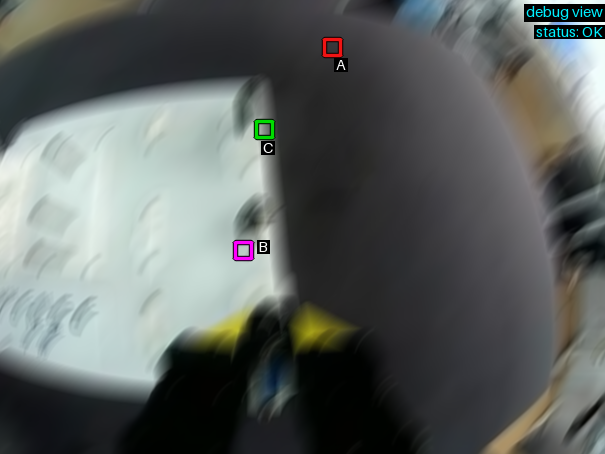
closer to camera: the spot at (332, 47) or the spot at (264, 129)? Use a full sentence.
In this photo, of the spot at (332, 47) and the spot at (264, 129), the one closer to the camera is the spot at (264, 129).
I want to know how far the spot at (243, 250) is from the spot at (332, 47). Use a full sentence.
From the spot at (243, 250) to the spot at (332, 47) it is 0.261 meters.
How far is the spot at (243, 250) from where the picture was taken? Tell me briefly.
The spot at (243, 250) sits 0.186 meters from the camera.
